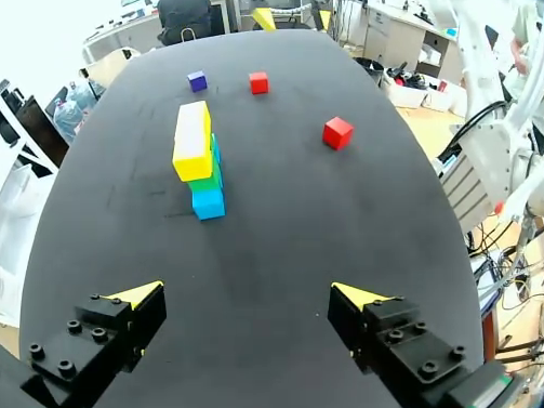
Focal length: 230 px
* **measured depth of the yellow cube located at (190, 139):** 8.1 in.
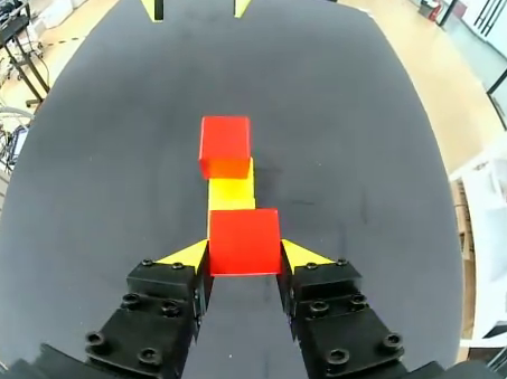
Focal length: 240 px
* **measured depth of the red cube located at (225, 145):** 5.4 in.
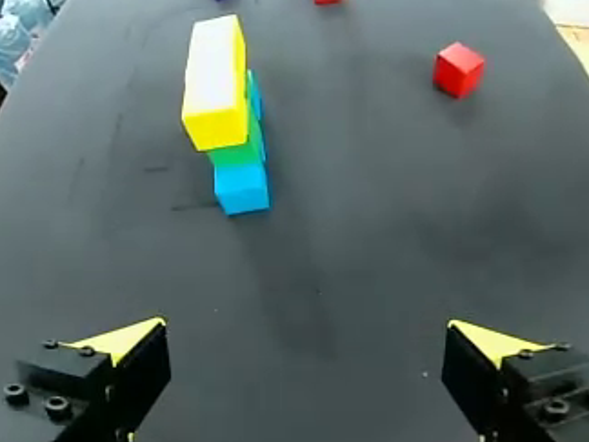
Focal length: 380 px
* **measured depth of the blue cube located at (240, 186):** 9.5 in.
